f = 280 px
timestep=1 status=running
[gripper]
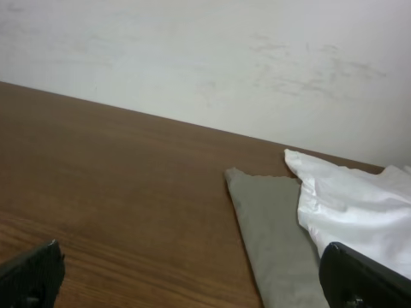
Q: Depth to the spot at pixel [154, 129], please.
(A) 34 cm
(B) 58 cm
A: B
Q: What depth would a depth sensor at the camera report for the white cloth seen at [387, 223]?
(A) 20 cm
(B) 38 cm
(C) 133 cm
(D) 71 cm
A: B
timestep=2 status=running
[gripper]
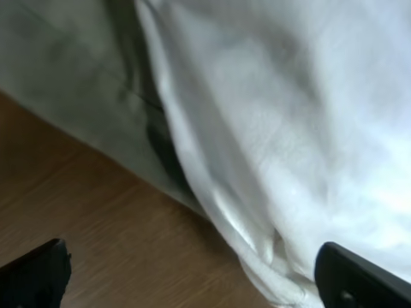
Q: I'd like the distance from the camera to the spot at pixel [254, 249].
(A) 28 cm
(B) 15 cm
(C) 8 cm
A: B
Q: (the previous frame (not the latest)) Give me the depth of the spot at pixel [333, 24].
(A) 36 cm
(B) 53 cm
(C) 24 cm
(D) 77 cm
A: B
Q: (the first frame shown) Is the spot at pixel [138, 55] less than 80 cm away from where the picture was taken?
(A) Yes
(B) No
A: A
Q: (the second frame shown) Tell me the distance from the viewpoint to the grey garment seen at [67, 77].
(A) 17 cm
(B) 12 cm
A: B
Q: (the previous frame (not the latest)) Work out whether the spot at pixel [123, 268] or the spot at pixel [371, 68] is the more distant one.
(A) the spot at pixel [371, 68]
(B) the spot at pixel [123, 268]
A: A
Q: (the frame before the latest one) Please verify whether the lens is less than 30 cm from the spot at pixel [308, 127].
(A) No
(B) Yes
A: A
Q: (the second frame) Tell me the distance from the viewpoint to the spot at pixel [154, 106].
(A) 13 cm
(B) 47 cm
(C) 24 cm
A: A
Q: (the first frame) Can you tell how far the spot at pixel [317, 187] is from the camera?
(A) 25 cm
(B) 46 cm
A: B
